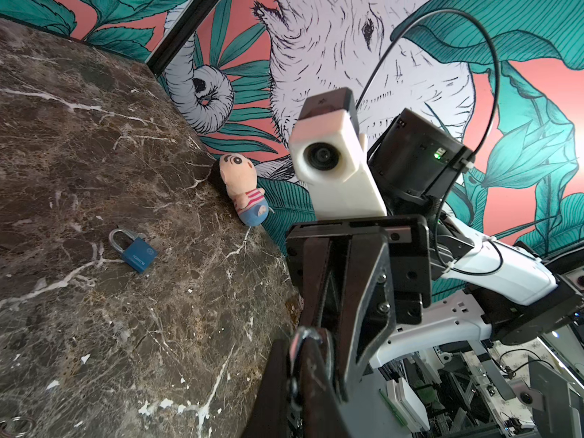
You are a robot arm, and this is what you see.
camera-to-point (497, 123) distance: 55.6 cm
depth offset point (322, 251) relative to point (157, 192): -28.1 cm
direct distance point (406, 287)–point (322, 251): 6.5 cm
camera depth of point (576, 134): 53.1 cm
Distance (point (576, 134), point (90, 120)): 96.6 cm
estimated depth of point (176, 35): 63.9 cm
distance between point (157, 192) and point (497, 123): 73.9 cm
